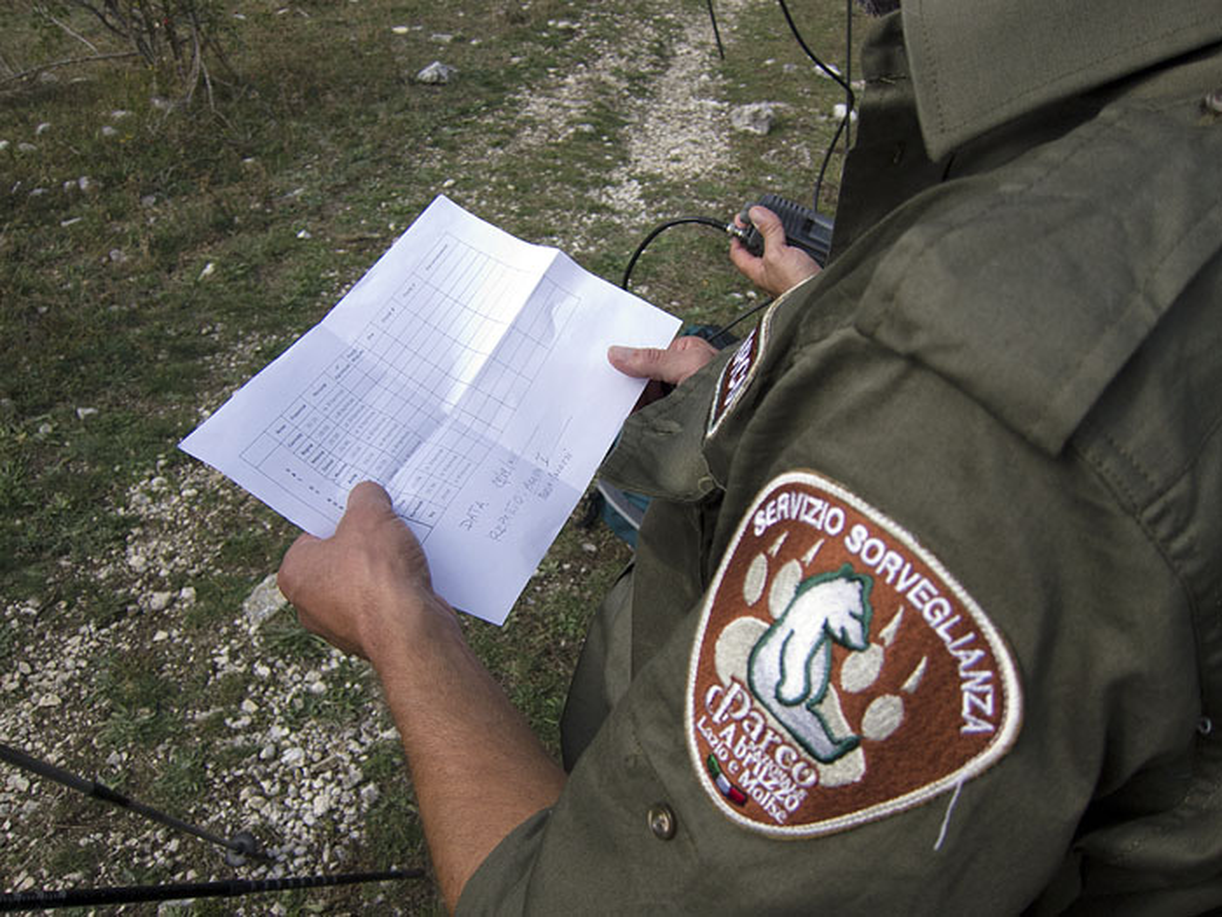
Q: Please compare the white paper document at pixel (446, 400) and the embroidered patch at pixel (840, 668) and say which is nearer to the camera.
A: the embroidered patch
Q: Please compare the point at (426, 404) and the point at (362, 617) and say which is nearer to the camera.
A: the point at (362, 617)
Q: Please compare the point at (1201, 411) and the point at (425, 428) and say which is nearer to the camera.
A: the point at (1201, 411)
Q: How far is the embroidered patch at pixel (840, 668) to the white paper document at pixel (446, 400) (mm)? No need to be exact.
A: 305 mm
